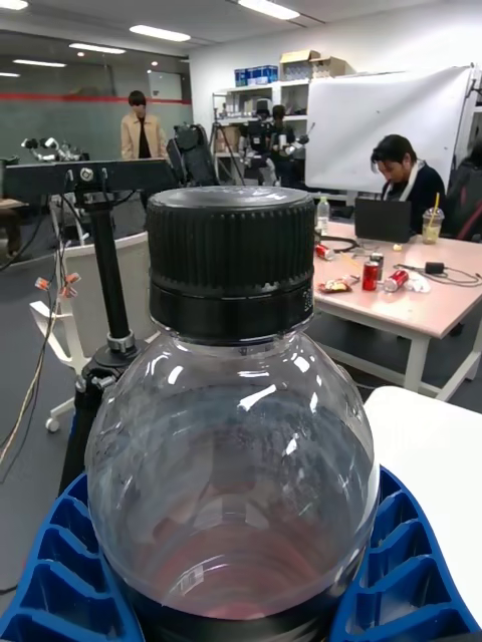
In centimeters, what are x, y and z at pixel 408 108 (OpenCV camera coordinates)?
(213.3, -270.5, 491.9)

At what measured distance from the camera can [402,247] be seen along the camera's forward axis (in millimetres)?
1935

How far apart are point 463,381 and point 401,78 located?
14.472ft

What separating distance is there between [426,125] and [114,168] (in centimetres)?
549.1

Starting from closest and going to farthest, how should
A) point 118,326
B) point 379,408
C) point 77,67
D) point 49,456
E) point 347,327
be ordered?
point 118,326, point 379,408, point 49,456, point 347,327, point 77,67

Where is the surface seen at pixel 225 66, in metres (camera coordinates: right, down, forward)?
(-0.247, -4.655, 7.079)

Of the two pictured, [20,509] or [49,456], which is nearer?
[20,509]

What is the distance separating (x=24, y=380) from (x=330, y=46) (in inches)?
253.74

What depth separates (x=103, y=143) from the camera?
6765 millimetres

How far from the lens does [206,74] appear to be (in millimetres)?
7342

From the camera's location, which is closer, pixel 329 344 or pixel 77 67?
pixel 329 344

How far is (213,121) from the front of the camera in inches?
297.29

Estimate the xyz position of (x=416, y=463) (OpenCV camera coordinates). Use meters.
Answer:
(0.271, 0.216, 0.598)

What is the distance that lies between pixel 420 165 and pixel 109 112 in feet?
20.10

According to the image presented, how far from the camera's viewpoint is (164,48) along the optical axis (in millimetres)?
6777

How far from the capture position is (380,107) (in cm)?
512.4

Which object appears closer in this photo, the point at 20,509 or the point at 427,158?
the point at 20,509

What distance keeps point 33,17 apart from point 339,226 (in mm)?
6001

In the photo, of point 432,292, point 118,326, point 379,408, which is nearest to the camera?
point 118,326

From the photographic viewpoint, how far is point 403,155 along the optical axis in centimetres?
233.0

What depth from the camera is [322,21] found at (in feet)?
19.22

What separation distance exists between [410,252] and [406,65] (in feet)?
16.66

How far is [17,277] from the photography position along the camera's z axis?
422.6 cm
